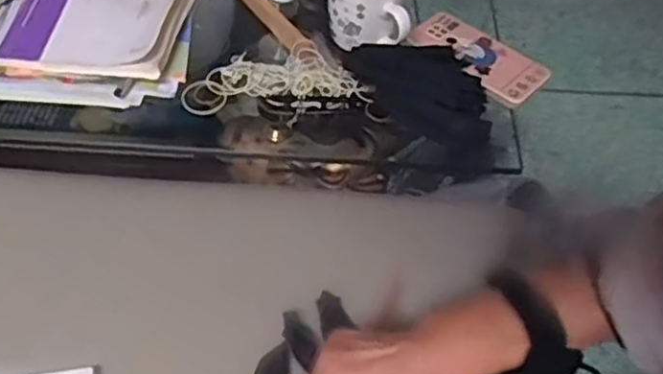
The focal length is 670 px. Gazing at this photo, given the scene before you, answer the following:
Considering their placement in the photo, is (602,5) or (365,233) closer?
(365,233)

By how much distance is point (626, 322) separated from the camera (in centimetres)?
38.6

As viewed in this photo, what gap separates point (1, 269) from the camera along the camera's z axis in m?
0.730

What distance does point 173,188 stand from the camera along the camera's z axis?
72.6cm

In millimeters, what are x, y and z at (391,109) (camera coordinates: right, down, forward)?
(62, -80, 711)

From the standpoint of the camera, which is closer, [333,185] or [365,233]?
[365,233]

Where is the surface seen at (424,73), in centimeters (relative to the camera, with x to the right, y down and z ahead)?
(9.8, -11.9, 71.6)

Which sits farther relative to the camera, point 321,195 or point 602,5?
point 602,5

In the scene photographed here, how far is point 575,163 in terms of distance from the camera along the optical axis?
1310 mm

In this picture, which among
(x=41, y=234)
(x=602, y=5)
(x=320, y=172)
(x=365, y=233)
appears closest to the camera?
(x=365, y=233)

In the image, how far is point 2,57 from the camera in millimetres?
706

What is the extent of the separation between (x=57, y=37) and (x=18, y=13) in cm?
7.9

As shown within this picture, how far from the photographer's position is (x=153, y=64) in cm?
69.7

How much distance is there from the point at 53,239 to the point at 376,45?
41.4 centimetres

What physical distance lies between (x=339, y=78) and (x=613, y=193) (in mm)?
727

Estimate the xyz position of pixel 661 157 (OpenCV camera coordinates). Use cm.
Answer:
(63.9, -5.5, 132.5)

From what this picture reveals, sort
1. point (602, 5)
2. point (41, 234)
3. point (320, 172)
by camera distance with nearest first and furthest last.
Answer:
1. point (41, 234)
2. point (320, 172)
3. point (602, 5)

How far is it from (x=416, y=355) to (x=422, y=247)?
185 mm

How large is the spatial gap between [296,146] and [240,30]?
48.9 centimetres

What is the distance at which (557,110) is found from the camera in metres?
1.419

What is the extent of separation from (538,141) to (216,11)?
66.9 cm

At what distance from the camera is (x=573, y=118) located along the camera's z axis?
141.1 cm

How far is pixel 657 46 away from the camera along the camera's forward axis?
1.595 m
